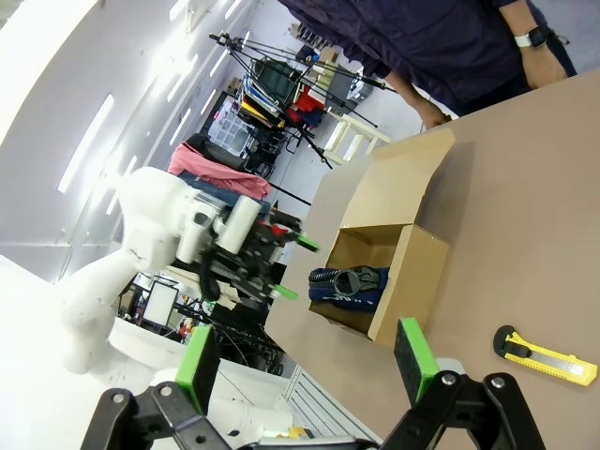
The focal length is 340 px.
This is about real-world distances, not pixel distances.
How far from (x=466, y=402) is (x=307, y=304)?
80.5cm

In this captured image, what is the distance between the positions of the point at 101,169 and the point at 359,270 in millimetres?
4084

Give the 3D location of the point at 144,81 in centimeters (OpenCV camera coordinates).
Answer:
(-188.1, -181.5, 353.5)

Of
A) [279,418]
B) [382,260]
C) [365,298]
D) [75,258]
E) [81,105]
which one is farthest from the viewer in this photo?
[75,258]

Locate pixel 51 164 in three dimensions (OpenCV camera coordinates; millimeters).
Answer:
(-2097, -565, 2281)

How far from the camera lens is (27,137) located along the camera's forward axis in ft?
5.687

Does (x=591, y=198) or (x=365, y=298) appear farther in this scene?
(x=365, y=298)

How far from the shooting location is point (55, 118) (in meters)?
2.015

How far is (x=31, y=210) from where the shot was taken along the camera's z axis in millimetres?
2205

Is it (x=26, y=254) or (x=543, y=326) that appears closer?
(x=543, y=326)

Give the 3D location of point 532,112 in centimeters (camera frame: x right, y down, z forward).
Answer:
(36.1, -18.6, 42.5)

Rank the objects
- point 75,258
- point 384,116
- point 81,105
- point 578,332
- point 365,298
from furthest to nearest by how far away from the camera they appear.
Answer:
1. point 75,258
2. point 384,116
3. point 81,105
4. point 365,298
5. point 578,332

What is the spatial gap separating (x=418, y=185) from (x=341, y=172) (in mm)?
555

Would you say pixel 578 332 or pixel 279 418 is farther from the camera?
pixel 279 418

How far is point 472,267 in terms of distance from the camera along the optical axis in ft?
1.458

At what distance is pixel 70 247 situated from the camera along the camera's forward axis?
11.519ft

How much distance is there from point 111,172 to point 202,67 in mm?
2220

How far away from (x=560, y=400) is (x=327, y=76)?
3976 mm

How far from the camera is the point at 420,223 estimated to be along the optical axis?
0.601 meters

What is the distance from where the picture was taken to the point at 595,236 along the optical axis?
0.276 meters

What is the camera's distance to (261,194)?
7.438 feet

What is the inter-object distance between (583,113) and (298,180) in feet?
14.270

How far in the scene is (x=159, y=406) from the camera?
0.101 m
